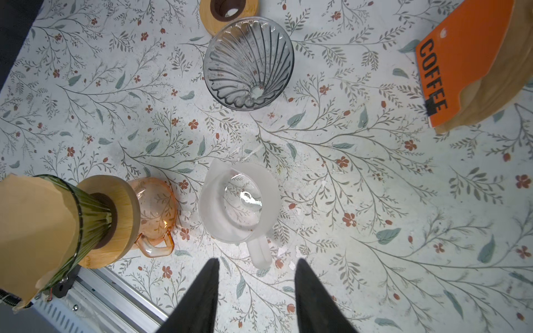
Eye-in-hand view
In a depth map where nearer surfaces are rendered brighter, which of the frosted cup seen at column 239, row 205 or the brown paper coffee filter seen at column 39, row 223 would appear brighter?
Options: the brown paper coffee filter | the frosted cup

the brown paper coffee filter

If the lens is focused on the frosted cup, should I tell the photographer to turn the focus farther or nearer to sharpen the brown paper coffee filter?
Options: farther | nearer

nearer

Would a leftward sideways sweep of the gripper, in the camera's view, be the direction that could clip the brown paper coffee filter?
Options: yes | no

yes

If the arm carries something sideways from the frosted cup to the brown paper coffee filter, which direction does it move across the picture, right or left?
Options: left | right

left

